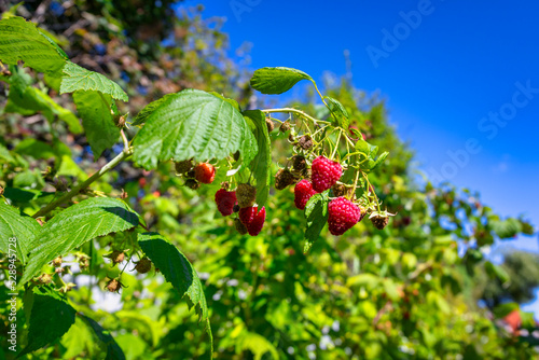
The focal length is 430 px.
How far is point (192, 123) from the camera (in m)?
0.207
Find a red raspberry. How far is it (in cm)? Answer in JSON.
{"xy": [343, 215], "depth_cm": 25.6}
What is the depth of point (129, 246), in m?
0.275
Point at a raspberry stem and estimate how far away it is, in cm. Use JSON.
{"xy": [296, 112], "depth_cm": 27.1}
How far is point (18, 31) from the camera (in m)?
0.241
